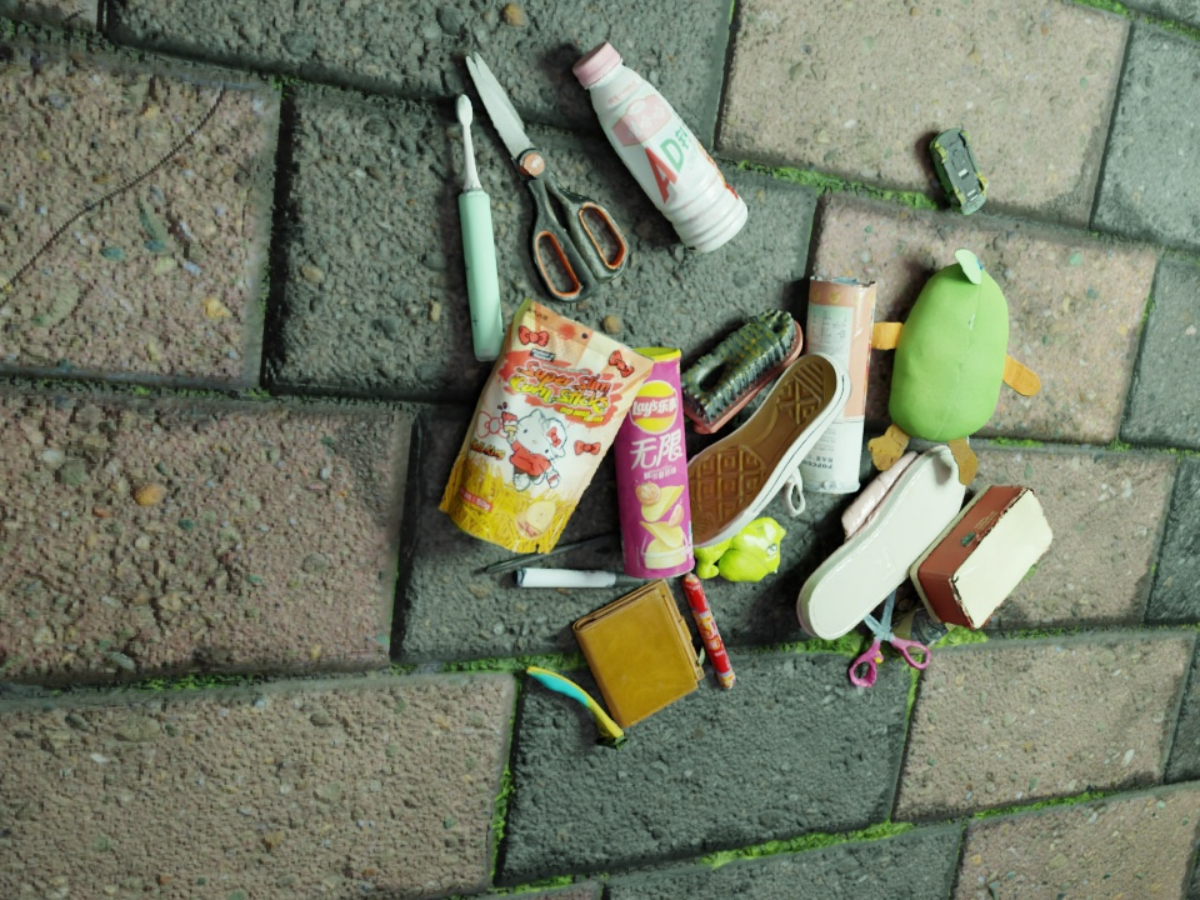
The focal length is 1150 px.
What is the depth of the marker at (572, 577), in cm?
111.2
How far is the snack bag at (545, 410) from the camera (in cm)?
101.2
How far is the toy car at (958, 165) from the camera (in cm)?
120.5
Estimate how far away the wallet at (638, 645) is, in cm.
116.2
